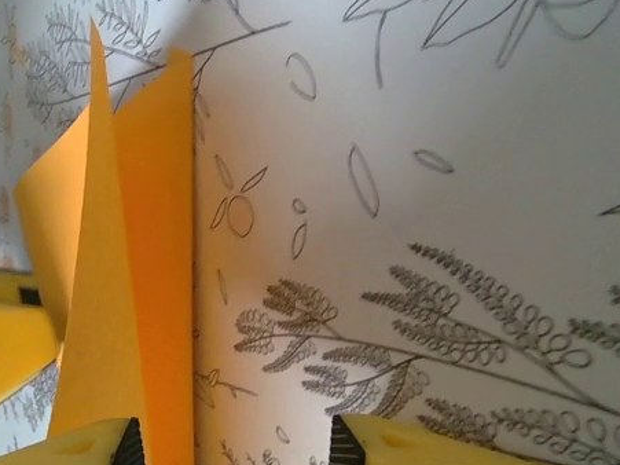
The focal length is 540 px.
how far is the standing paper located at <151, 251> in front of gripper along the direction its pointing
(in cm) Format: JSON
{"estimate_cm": 4.7}
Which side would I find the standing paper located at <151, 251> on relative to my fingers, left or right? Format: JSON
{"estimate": "left"}
